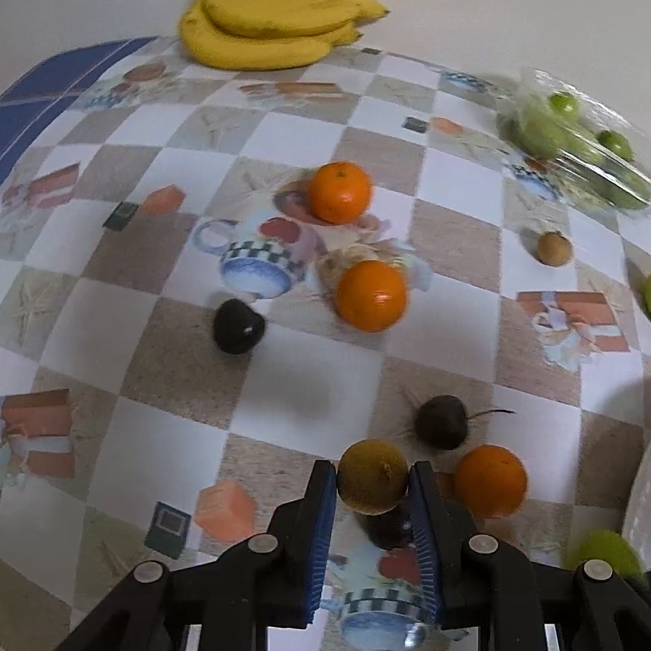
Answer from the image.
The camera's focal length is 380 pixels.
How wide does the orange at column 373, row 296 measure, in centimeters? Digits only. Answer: 3.5
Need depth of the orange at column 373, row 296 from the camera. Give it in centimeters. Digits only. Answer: 18.3
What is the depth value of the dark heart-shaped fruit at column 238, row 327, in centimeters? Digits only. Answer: 17.7
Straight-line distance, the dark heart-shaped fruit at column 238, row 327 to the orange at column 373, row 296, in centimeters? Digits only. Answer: 6.7
